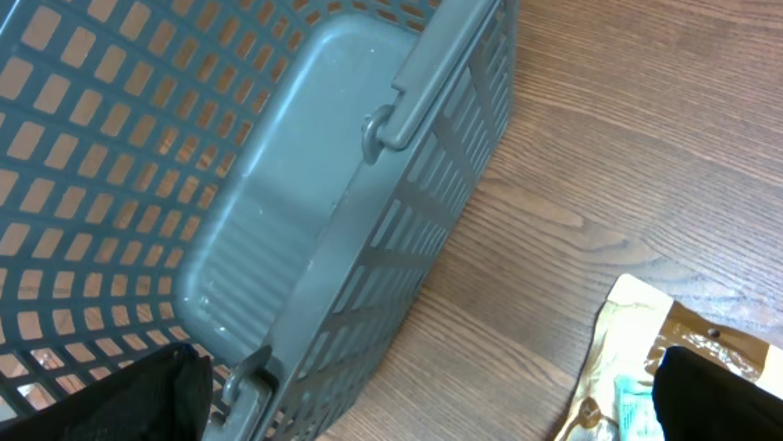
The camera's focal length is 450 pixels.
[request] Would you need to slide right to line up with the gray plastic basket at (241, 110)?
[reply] Nope.
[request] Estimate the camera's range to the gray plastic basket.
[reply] 43.5 cm.
